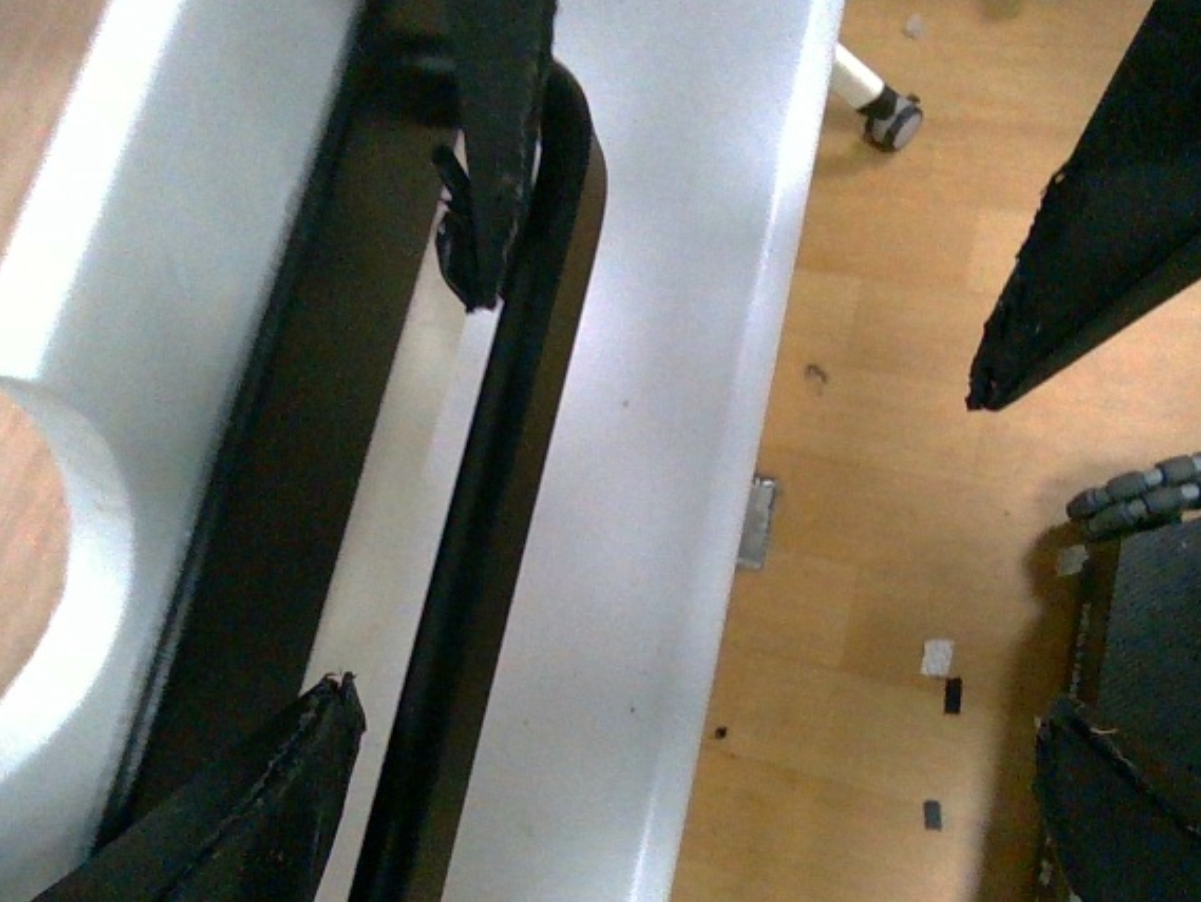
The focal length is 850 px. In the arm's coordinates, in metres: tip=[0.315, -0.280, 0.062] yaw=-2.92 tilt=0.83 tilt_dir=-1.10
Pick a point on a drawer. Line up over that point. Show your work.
Drawer: at (79, 393)
Going straight down, the gripper lands at: (810, 745)
Gap right in the image: about -0.046 m
Gap up in the image: about 0.023 m
Image right, in the arm's axes = (cos(yaw), sin(yaw)) = (cos(-2.92), sin(-2.92)) = (-0.976, -0.220)
Image up, in the arm's axes = (-sin(yaw), cos(yaw)) = (0.220, -0.976)
Move = gap right * image right + gap up * image up = -0.046 * (-0.976, -0.220) + 0.023 * (0.220, -0.976) = (0.050, -0.012) m
Goal = tip + move = (0.315, -0.280) + (0.050, -0.012) = (0.365, -0.292) m
Length of the move = sqrt(0.050^2 + (-0.012)^2) = 0.051 m
Lined up before moving (within 0.02 m)? 0.051 >= 0.02, so no
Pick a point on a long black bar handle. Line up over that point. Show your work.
Long black bar handle: at (484, 541)
Going straight down, the gripper lands at: (810, 745)
Gap right in the image: about -0.021 m
Gap up in the image: about 0.016 m
Image right, in the arm's axes = (cos(yaw), sin(yaw)) = (cos(-2.92), sin(-2.92)) = (-0.976, -0.220)
Image up, in the arm's axes = (-sin(yaw), cos(yaw)) = (0.220, -0.976)
Move = gap right * image right + gap up * image up = -0.021 * (-0.976, -0.220) + 0.016 * (0.220, -0.976) = (0.024, -0.011) m
Goal = tip + move = (0.315, -0.280) + (0.024, -0.011) = (0.339, -0.291) m
Length of the move = sqrt(0.024^2 + (-0.011)^2) = 0.026 m
Lined up before moving (within 0.02 m)? 0.026 >= 0.02, so no
